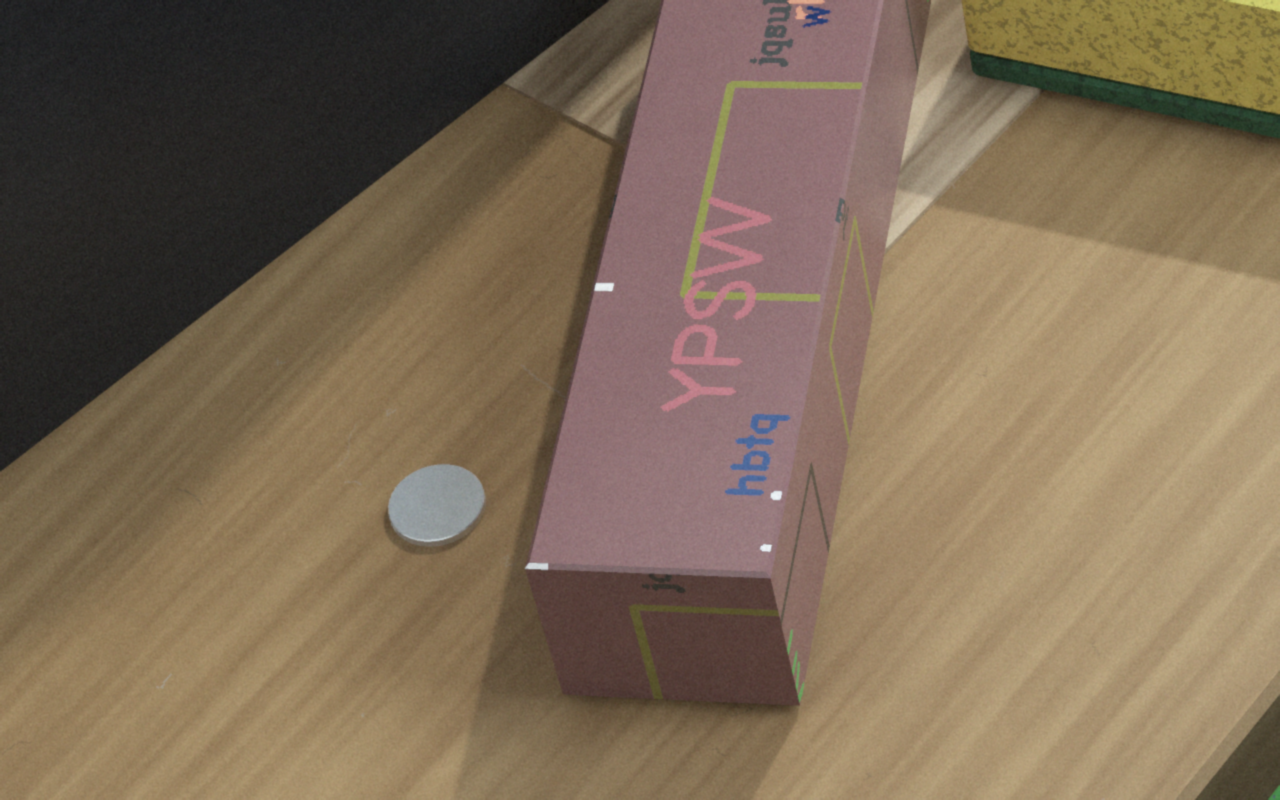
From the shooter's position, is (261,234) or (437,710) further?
(261,234)

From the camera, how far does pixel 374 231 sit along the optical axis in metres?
0.872

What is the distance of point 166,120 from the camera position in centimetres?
82.8

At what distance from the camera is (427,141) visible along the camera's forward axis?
2.903ft

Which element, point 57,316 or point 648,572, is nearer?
point 648,572

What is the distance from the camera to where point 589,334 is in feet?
2.594

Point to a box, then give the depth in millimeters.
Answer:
(725, 350), 783 millimeters

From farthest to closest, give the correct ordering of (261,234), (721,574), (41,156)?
(261,234), (41,156), (721,574)

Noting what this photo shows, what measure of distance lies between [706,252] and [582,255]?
2.53 inches

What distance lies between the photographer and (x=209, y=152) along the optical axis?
2.760ft

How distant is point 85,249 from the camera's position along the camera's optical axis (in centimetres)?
83.1

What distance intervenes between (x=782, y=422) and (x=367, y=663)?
0.093 meters

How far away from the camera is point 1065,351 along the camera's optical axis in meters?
0.822

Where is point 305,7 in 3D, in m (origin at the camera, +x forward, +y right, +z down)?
(0.839, -0.065, -0.076)

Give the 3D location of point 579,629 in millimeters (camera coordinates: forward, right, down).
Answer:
(770, -11, 41)

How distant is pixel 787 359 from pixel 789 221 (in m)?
0.034

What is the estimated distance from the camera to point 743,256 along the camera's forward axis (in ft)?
2.614

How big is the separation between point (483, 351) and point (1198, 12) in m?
0.152
